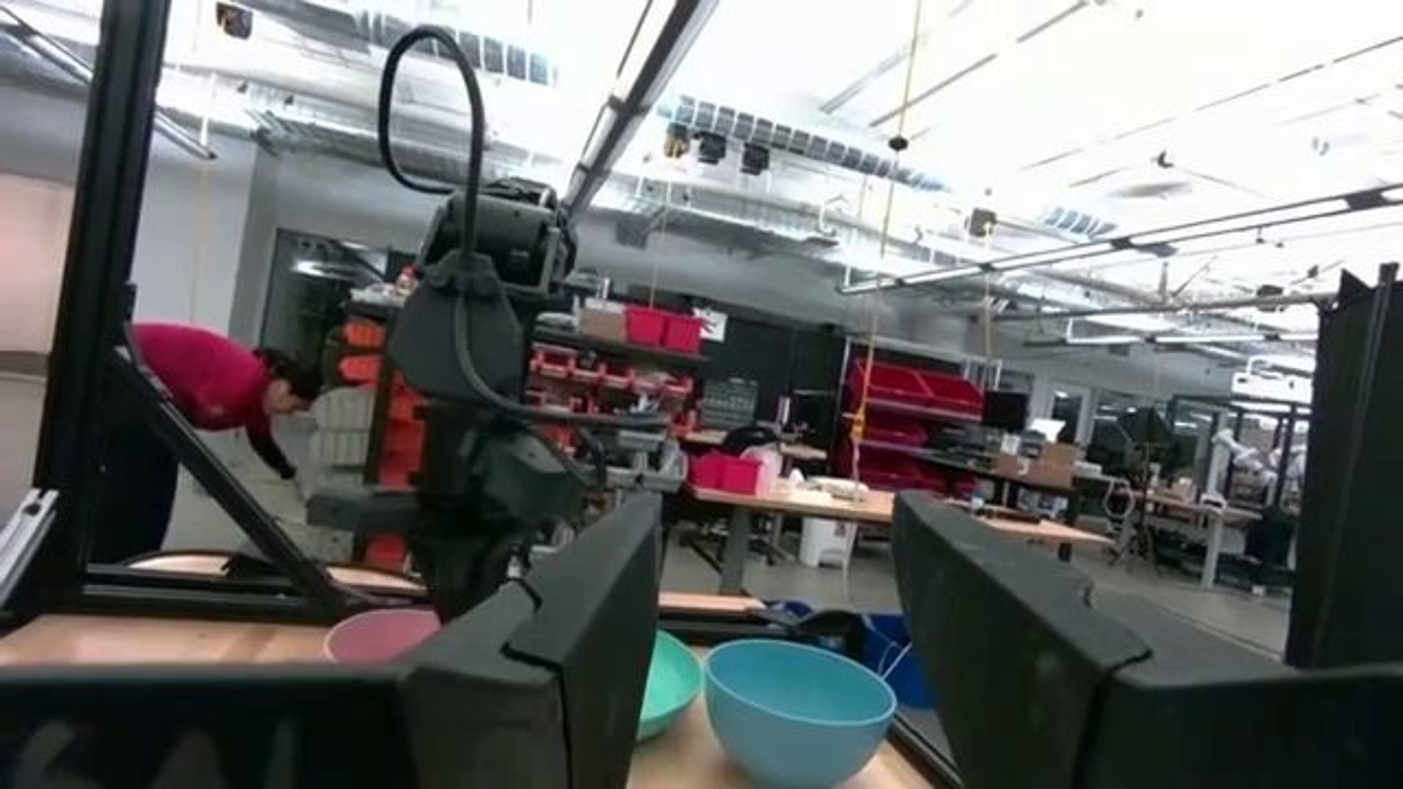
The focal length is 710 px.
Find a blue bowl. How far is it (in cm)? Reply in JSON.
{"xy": [785, 748], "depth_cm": 49.0}
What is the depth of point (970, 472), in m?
3.631
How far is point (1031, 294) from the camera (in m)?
5.276
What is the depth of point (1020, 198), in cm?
468.0
